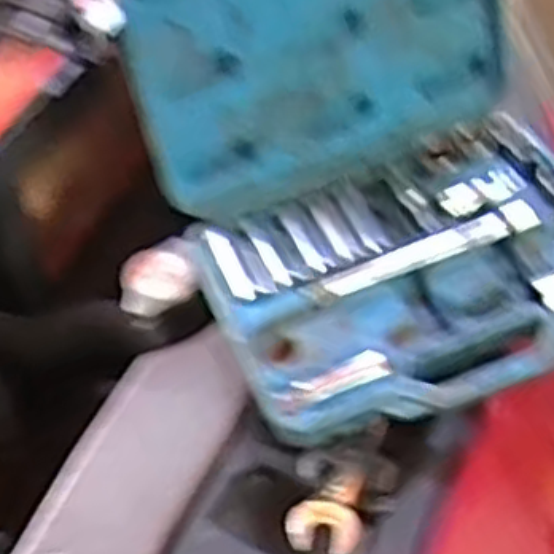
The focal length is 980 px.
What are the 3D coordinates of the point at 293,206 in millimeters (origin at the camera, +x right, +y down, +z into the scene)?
(11, -45, 639)

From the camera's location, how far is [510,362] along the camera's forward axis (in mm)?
552

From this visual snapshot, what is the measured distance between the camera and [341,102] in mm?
651

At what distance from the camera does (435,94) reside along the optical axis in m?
0.670

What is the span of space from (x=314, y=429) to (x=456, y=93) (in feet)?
0.862

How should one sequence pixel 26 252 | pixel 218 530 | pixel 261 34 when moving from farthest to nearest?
pixel 26 252, pixel 261 34, pixel 218 530

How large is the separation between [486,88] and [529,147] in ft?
0.178

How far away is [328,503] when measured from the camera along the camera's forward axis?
1.830 ft

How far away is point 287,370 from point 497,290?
0.136 meters

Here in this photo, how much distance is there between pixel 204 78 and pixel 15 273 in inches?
8.97

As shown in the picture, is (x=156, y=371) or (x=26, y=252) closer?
(x=156, y=371)

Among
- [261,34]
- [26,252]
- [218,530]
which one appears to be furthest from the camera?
[26,252]

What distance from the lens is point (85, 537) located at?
1.771 feet

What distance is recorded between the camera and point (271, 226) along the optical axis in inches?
24.84

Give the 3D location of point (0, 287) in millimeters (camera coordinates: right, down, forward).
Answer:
(-212, 8, 743)

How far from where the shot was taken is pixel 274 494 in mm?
559

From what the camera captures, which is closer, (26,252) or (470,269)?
(470,269)

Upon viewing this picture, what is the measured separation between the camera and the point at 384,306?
0.599 m

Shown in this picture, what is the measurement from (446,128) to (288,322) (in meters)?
0.184

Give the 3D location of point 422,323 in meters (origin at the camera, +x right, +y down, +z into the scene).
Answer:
(0.087, 0.028, 0.589)

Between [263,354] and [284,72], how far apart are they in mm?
181

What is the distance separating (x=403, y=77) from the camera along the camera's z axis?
0.660 m

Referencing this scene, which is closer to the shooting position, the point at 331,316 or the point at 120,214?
the point at 331,316
